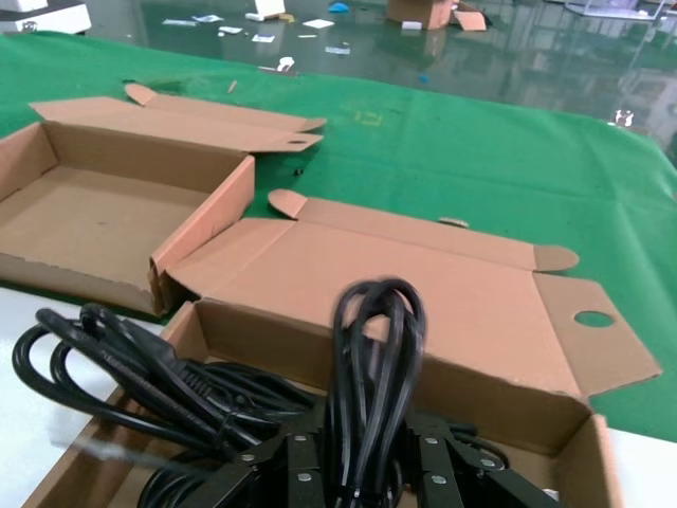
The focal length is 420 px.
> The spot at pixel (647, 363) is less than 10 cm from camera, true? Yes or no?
No.
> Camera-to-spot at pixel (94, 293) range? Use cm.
Estimated at 31.1 cm.
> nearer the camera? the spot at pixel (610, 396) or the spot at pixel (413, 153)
The spot at pixel (610, 396) is nearer.
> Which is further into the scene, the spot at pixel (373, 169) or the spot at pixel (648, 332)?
The farther one is the spot at pixel (373, 169).
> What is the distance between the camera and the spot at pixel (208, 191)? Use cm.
Somewhere near 45.3 cm.
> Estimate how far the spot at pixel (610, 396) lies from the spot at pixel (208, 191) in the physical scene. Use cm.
roughly 41.2 cm
